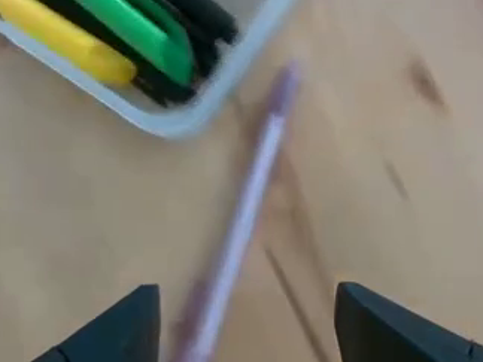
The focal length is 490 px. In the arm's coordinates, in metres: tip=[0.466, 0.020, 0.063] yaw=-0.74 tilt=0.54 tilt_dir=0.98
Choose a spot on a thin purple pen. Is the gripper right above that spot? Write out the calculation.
Thin purple pen: pixel (203, 319)
Where the gripper would land: (258, 312)
Gap right in the picture ≈ -0.019 m
Gap up in the picture ≈ -0.003 m
Picture right, in the arm's axes = (cos(yaw), sin(yaw)) = (cos(-0.74), sin(-0.74)) = (0.738, -0.674)
Picture up, in the arm's axes = (-sin(yaw), cos(yaw)) = (0.674, 0.738)
Move = gap right × picture right + gap up × picture up = -0.019 × (0.738, -0.674) + (-0.003) × (0.674, 0.738) = (-0.016, 0.011) m
New position = tip + move = (0.466, 0.020) + (-0.016, 0.011) = (0.450, 0.031) m
Length of the move = √((-0.016)² + 0.011²) = 0.019 m
Lined up (within 0.02 m)? 0.019 < 0.02, so yes
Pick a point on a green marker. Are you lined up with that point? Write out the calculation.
Green marker: pixel (163, 48)
Where the gripper would land: (258, 312)
Gap right in the picture ≈ -0.033 m
Gap up in the picture ≈ 0.094 m
Picture right, in the arm's axes = (cos(yaw), sin(yaw)) = (cos(-0.74), sin(-0.74)) = (0.738, -0.674)
Picture up, in the arm's axes = (-sin(yaw), cos(yaw)) = (0.674, 0.738)
Move = gap right × picture right + gap up × picture up = -0.033 × (0.738, -0.674) + 0.094 × (0.674, 0.738) = (0.039, 0.092) m
New position = tip + move = (0.466, 0.020) + (0.039, 0.092) = (0.505, 0.112) m
Length of the move = √(0.039² + 0.092²) = 0.100 m
Lined up (within 0.02 m)? 0.100 ≥ 0.02, so no
